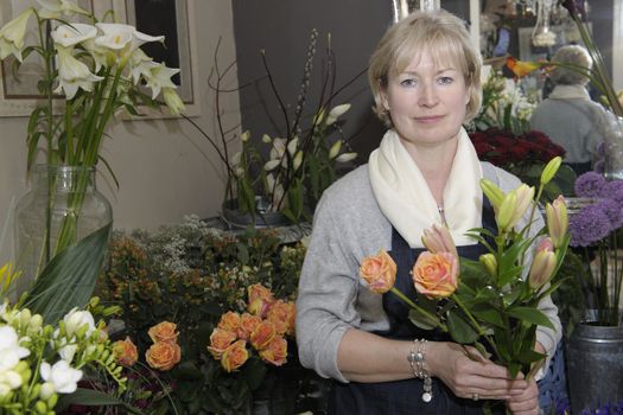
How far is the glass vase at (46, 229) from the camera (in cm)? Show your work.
Endpoints: (16, 285), (112, 208)
True size: about 22.4 cm
Size in pixels = sqrt((112 - 16)^2 + (285 - 208)^2) = 123 px
Focal length: about 810 px
Depth = focal length * true size / size in pixels = 810 * 22.4 / 123 = 147.5 cm
